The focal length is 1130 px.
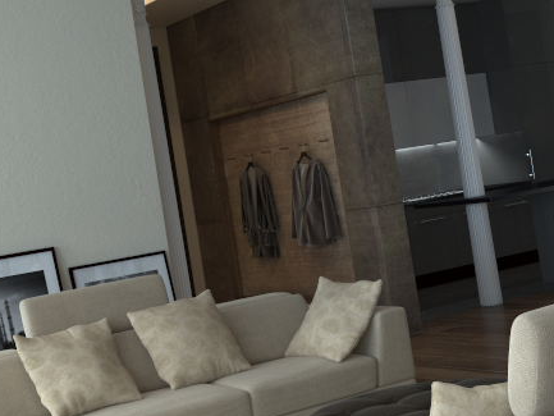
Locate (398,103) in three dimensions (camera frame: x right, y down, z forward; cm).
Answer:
(131, -113, 1225)

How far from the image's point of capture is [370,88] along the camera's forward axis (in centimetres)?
870

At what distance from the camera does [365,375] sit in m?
5.80

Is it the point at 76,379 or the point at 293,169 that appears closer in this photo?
the point at 76,379

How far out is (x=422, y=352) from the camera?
7967 millimetres

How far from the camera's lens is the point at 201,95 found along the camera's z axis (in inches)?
421

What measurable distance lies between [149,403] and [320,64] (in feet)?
14.0

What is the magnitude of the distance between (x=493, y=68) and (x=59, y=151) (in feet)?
22.4

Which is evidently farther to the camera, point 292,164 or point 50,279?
point 292,164

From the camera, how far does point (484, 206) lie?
9785 mm

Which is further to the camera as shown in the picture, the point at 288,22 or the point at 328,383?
the point at 288,22

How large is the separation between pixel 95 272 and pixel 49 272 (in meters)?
0.32

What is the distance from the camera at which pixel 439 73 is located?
12582mm

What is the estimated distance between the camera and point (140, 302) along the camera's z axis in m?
5.95

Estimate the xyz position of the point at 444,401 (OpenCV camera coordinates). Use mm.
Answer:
(408, 471, 2803)

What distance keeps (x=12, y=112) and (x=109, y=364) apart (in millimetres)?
2323

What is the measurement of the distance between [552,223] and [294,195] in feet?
8.67

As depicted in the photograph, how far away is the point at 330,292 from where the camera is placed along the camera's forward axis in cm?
615

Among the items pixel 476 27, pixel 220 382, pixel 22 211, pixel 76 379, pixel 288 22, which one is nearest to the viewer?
pixel 76 379

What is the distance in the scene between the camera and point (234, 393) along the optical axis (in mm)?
5433

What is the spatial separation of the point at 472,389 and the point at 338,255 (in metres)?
6.53

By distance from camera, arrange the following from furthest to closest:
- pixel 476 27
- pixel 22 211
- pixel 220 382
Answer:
pixel 476 27 → pixel 22 211 → pixel 220 382

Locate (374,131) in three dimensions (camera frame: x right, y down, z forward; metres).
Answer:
(0.74, -0.59, 8.70)
